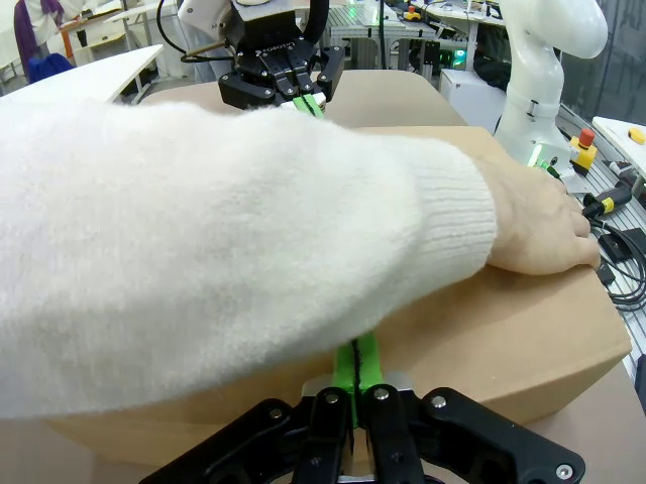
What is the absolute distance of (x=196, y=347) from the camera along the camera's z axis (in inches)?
3.68

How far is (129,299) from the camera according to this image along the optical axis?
82 mm

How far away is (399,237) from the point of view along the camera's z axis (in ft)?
0.360

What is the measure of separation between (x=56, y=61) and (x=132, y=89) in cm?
124.2

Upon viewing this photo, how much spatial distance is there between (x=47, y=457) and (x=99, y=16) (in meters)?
3.839

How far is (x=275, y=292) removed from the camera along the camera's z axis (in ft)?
0.323

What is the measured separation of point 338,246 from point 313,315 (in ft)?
0.068

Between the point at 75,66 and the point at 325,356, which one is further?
the point at 75,66

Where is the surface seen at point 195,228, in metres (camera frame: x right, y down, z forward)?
(-0.032, -0.004, 0.089)

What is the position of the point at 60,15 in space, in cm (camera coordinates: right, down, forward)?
(-277.9, -246.0, 259.5)

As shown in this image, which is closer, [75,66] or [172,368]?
[172,368]

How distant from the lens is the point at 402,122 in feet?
1.775

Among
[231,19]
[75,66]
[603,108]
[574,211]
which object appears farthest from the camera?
[75,66]

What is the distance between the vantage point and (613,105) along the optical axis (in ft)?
7.678

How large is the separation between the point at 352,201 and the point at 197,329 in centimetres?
5.8

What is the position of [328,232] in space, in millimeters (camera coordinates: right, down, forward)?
(2, -4, 104)

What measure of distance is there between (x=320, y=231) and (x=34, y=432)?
311 millimetres

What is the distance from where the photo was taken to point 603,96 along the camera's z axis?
2.404 m

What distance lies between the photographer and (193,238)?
89 millimetres

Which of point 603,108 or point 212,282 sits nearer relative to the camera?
point 212,282

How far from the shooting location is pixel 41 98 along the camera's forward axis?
2.806ft

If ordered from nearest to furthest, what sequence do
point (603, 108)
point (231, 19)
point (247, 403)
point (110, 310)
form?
point (110, 310)
point (247, 403)
point (231, 19)
point (603, 108)
